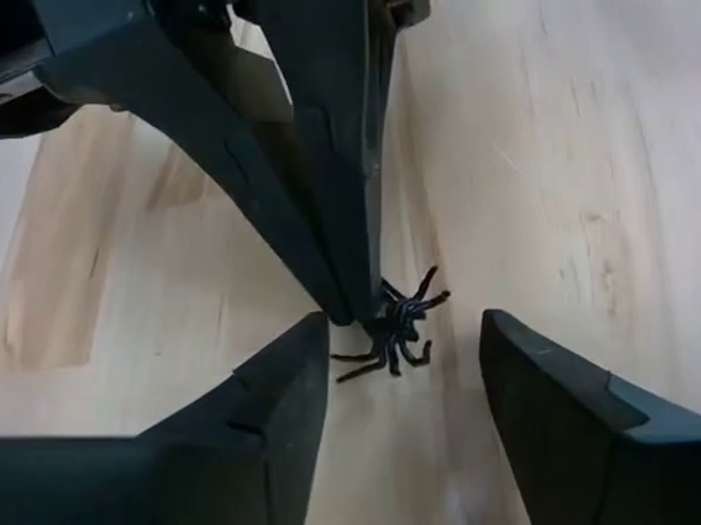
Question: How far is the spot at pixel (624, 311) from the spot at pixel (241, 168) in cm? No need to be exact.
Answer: 9 cm

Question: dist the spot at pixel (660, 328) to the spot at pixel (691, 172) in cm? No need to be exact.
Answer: 4 cm

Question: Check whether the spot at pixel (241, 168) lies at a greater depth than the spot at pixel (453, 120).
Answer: Nope

